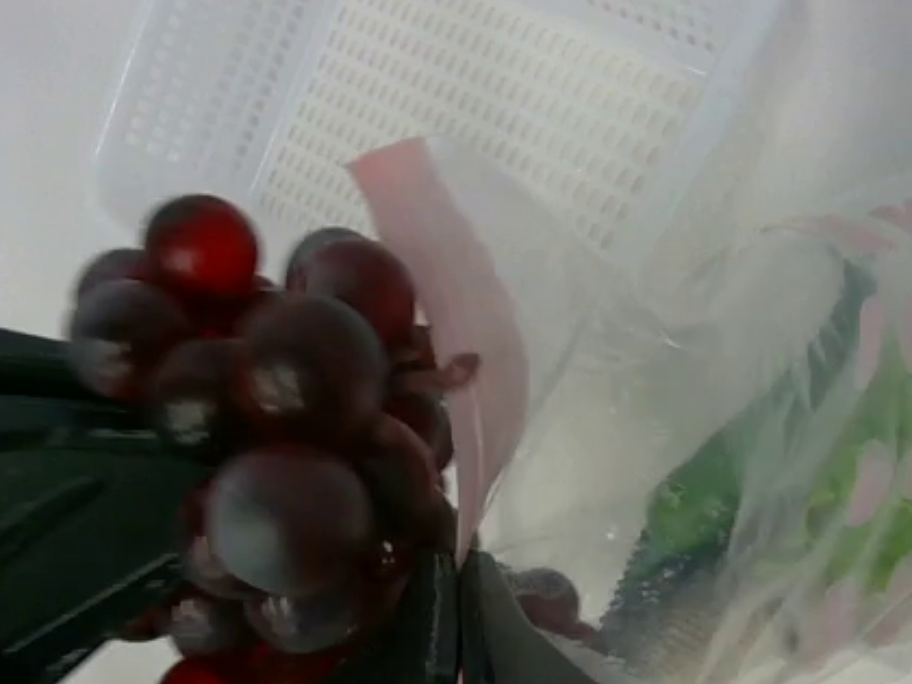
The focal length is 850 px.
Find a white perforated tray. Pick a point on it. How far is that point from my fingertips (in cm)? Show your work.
Where the fingertips would meet: at (458, 569), depth ≈ 14.9 cm
White perforated tray: at (583, 53), depth ≈ 45.2 cm
Ahead = object depth - fingertip depth = 45.2 - 14.9 = 30.3 cm
Right of the fingertips ≈ 6.3 cm
Down from the fingertips ≈ -23.6 cm
Straight-line distance = sqrt(ahead^2 + right^2 + down^2) = sqrt(30.3^2 + 6.3^2 + (-23.6)^2) = 38.9 cm
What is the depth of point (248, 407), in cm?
13.5
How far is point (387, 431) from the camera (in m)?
0.144
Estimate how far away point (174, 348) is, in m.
0.140
